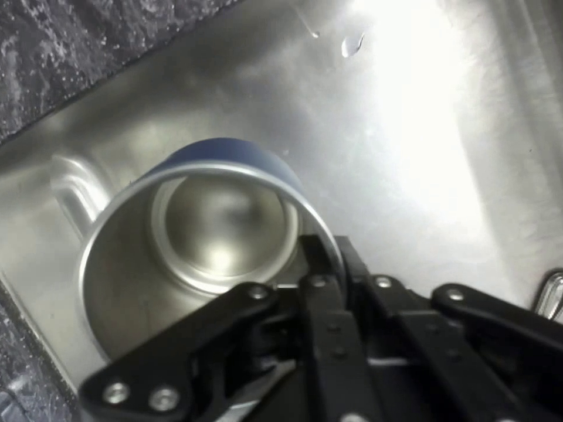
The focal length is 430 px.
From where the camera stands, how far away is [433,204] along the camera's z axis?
366mm

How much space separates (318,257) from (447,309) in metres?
0.045

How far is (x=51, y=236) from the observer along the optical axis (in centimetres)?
36.2

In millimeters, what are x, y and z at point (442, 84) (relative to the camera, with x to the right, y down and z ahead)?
(122, -97, 340)

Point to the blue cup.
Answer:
(211, 234)

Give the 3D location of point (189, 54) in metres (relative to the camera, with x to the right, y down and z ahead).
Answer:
(-0.075, -0.127, 0.345)

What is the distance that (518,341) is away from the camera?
0.109m

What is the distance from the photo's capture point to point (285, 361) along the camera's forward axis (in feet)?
0.414

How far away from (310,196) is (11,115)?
9.02 inches

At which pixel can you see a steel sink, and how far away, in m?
(404,234), 0.375 m

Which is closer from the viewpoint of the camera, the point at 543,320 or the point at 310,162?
the point at 543,320

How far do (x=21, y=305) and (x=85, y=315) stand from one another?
21.8 cm

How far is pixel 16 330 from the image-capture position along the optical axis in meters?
0.303

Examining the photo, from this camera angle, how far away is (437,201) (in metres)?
0.364

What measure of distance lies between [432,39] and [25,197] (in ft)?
1.137

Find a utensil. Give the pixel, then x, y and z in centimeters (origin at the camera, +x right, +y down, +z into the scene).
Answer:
(556,293), at (22.7, 6.8, 37.4)

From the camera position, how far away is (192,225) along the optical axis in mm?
216

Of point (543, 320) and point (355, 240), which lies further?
point (355, 240)

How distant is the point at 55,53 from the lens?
22.9 centimetres

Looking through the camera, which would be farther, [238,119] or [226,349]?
[238,119]
